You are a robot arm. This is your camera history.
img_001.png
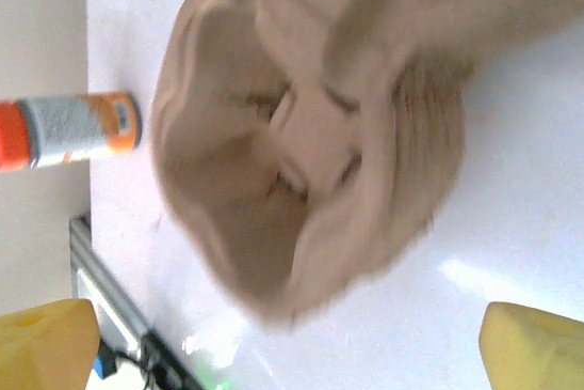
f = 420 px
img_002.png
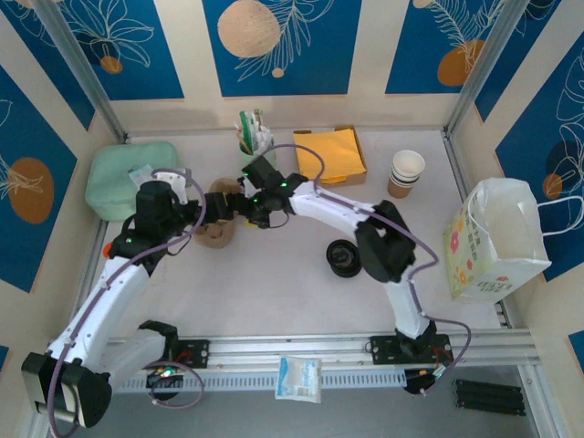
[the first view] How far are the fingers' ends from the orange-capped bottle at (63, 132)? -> 29.3 centimeters.
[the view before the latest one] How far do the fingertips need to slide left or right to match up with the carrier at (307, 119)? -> 0.7 centimeters right.
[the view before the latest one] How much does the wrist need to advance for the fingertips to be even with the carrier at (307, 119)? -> 9.4 centimeters.
